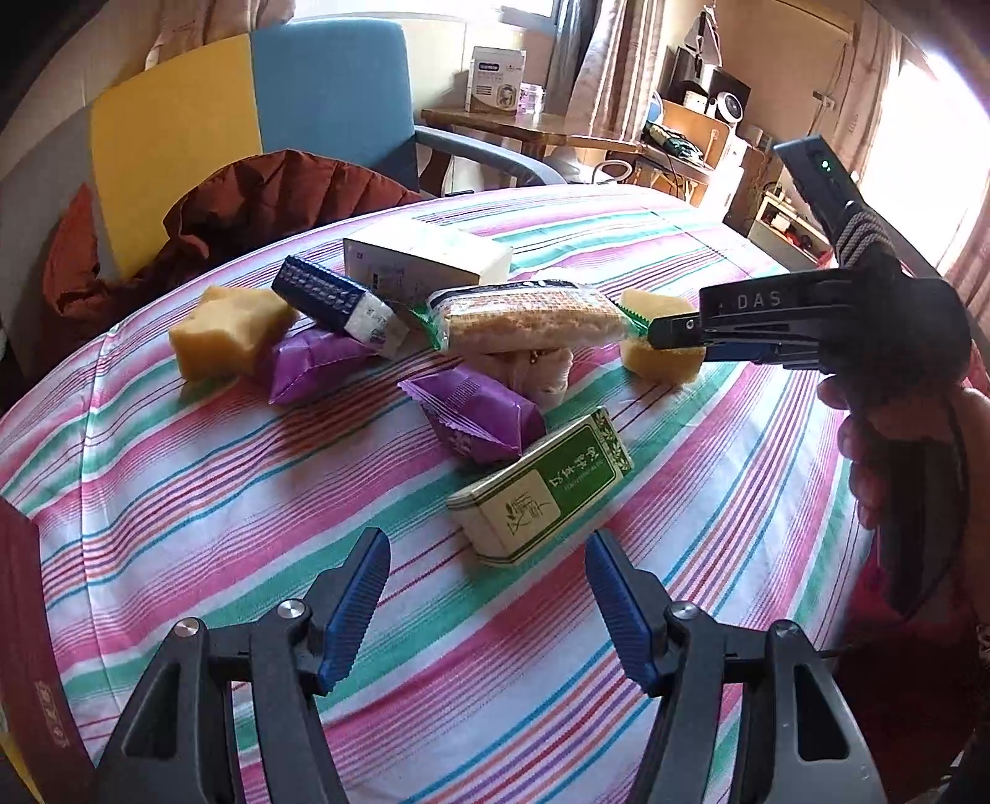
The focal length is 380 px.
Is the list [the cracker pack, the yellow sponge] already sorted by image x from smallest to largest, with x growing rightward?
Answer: no
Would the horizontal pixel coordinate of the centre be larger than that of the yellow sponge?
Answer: yes
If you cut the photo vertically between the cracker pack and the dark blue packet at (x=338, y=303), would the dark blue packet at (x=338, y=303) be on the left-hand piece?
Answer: yes
